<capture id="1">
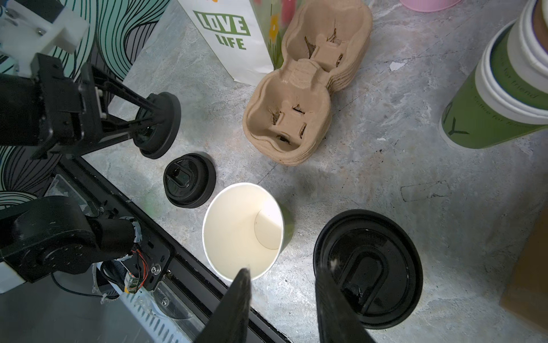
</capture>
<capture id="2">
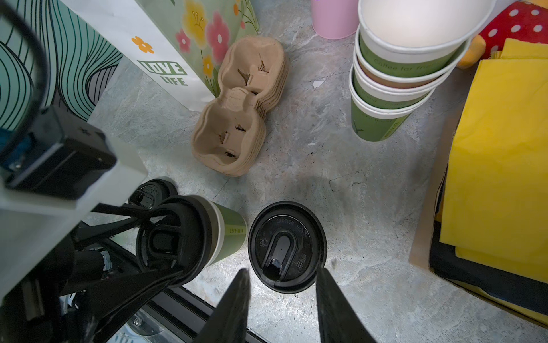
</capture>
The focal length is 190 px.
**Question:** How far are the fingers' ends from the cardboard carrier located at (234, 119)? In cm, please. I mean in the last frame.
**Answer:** 27.2

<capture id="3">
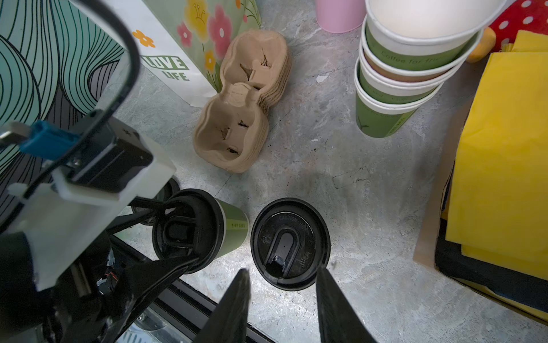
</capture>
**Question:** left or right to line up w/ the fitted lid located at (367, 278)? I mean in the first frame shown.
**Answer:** right

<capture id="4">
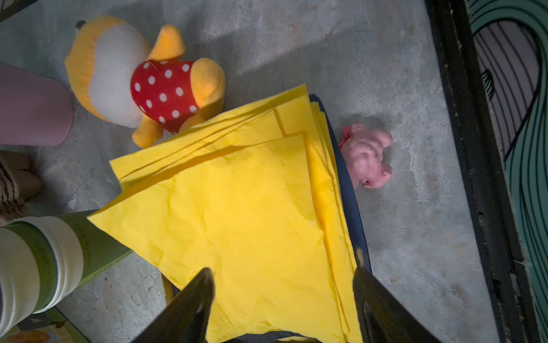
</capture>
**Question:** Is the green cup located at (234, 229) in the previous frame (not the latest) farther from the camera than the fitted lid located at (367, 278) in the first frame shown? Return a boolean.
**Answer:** True

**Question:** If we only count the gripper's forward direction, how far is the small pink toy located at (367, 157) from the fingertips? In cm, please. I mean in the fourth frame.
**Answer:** 11.4

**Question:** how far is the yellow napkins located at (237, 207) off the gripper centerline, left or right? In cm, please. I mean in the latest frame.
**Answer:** left 4.2

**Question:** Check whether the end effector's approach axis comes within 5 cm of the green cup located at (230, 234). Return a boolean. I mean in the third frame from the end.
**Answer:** False

